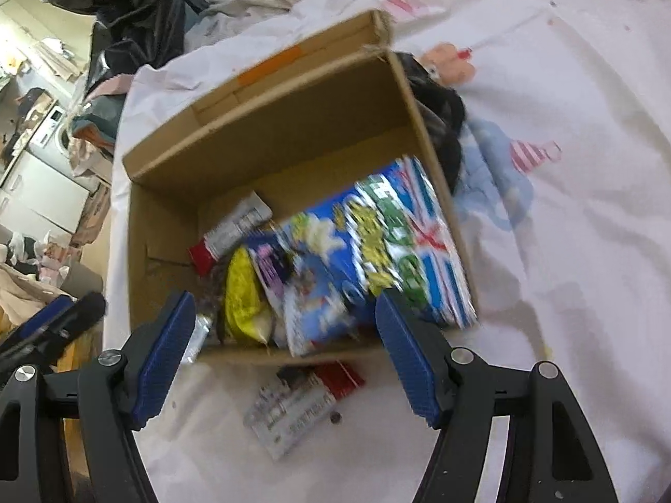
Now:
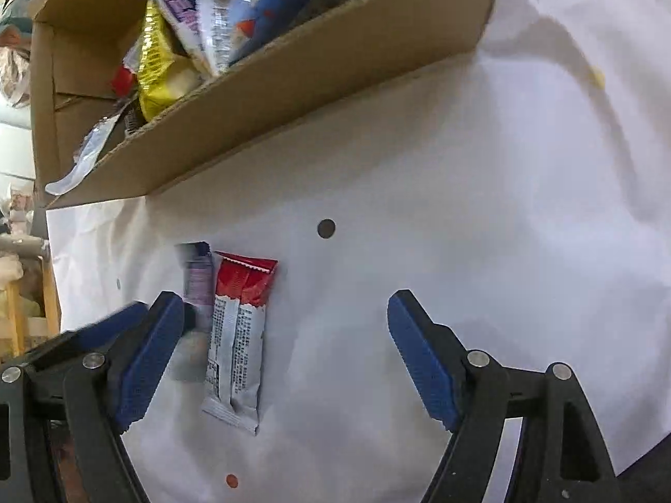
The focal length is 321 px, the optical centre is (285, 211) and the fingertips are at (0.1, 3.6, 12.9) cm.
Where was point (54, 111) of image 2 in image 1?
[145, 274]
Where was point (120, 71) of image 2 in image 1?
[199, 244]
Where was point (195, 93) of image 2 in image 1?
[279, 363]
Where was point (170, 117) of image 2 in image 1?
[257, 362]
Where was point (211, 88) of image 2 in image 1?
[289, 363]
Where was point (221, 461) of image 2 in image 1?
out of view
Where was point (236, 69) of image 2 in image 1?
[305, 361]
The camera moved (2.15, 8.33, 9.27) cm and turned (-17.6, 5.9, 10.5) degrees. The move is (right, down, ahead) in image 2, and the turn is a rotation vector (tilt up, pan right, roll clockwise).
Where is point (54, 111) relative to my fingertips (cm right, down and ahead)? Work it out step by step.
In image 1: (145, 274)
Lens distortion: too large to triangulate
Estimated depth ~ 20.0 cm
Right of the camera ~ -18.7 cm
Down from the camera ~ -8.1 cm
Offset = (right, down, depth) - fingertips = (-18.7, -8.1, 20.0) - (0.1, 3.6, 12.9) = (-18.8, -11.7, 7.1) cm
Between the fingers? no
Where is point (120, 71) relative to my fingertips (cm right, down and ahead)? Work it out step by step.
In image 1: (199, 244)
Lens distortion: too large to triangulate
Estimated depth ~ 24.2 cm
Right of the camera ~ -15.0 cm
Down from the camera ~ -12.6 cm
Offset = (right, down, depth) - fingertips = (-15.0, -12.6, 24.2) - (0.1, 3.6, 12.9) = (-15.1, -16.2, 11.3) cm
Between the fingers? no
